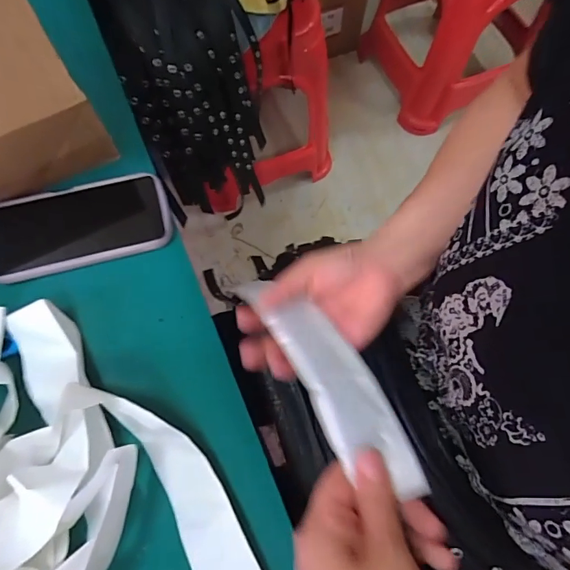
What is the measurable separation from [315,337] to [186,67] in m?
0.524

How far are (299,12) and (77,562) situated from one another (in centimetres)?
91.6

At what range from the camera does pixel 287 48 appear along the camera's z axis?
34.10 inches

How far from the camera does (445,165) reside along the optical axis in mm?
363

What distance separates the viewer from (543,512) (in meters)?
0.213

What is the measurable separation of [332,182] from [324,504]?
117.2 centimetres

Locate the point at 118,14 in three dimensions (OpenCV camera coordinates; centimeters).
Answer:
(-22.9, -37.3, 58.9)

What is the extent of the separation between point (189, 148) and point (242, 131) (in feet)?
0.516

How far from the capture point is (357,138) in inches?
54.36

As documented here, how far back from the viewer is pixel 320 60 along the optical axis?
930 mm

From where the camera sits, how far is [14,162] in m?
0.375

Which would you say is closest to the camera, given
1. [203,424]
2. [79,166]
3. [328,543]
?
[328,543]

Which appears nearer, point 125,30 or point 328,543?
point 328,543

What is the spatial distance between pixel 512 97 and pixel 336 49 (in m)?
1.258

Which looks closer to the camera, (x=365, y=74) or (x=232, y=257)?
(x=232, y=257)

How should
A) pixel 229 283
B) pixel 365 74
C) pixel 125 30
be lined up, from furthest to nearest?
pixel 365 74 > pixel 229 283 > pixel 125 30

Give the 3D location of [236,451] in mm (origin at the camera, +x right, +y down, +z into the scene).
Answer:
(-41, 141, 360)

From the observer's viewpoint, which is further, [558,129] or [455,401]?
[455,401]

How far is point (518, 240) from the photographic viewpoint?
0.738ft

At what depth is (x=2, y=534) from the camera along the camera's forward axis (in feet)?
0.944

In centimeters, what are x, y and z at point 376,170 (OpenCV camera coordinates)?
(28.6, -35.9, 133.2)

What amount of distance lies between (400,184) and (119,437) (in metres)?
1.167

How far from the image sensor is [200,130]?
707 mm
